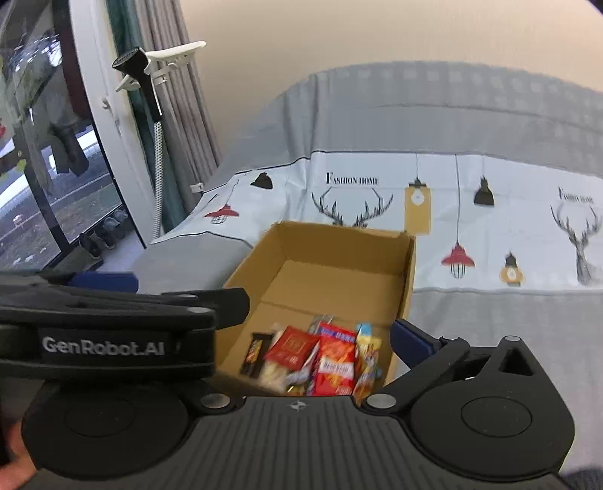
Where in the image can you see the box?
(408,271)

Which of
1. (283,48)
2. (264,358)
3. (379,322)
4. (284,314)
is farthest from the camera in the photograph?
(283,48)

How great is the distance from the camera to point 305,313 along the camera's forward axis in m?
0.523

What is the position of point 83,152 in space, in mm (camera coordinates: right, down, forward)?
(-1287, -601, 1225)

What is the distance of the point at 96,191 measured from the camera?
218.2cm

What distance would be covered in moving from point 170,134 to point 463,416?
100.0 cm

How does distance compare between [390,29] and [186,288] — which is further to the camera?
[390,29]

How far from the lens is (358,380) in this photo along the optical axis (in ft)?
1.209

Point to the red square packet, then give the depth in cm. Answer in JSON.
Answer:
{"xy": [292, 346], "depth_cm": 41.2}

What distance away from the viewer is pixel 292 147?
74.0 cm

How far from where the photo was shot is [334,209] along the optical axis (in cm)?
66.7

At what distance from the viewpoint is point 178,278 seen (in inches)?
17.79

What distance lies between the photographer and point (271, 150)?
765mm

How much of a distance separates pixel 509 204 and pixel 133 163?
4.316 feet

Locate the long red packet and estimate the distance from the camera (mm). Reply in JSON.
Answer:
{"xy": [335, 363], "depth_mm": 397}

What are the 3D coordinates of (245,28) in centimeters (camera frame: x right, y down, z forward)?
(-20.1, -81.6, 76.8)

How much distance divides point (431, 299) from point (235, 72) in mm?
1011

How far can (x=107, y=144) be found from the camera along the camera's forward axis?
90.3 centimetres

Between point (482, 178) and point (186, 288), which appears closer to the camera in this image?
point (186, 288)

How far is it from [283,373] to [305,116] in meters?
0.644
